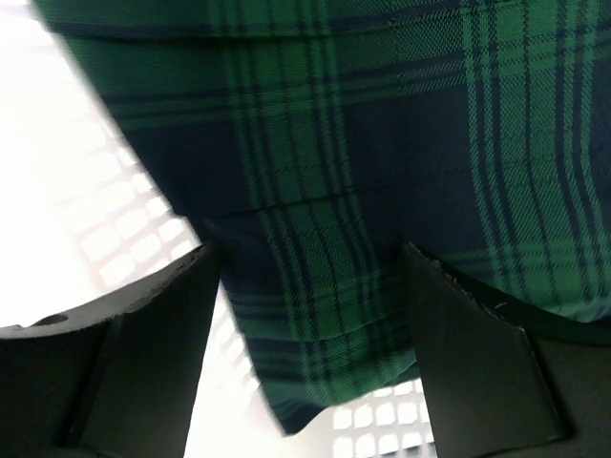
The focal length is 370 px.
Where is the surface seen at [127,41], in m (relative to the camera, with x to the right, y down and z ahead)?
(-0.065, -0.053, 0.132)

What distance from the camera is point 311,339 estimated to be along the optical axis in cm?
14.8

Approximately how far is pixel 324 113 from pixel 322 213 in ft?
0.12

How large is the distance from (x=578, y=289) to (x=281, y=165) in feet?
0.42

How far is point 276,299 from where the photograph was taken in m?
0.15

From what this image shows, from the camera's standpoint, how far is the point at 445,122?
136 millimetres

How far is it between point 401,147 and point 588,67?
7.0 cm

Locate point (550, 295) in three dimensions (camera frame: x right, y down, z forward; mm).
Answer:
(97, 42, 145)

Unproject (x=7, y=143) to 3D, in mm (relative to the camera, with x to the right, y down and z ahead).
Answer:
(-152, -23, 183)

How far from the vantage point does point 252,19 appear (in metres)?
0.13

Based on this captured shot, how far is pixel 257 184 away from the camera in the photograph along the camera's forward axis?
0.14 meters

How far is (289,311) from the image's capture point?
0.15m

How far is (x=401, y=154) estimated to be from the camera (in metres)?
0.14

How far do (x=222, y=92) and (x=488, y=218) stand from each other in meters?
0.11

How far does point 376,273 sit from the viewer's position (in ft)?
0.49

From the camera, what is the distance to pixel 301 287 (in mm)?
142

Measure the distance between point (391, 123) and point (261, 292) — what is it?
8.3 centimetres

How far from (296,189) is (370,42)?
2.26 inches
